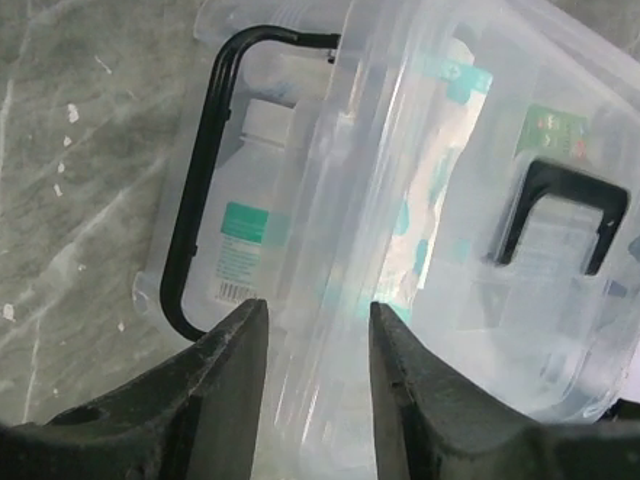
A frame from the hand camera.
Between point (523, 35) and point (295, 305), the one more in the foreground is point (295, 305).
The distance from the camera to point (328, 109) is fourteen centimetres.
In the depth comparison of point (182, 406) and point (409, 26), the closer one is point (182, 406).
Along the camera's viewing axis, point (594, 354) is twenty-nine centimetres out.
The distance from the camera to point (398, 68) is fourteen centimetres.
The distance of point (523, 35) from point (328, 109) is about eight centimetres.
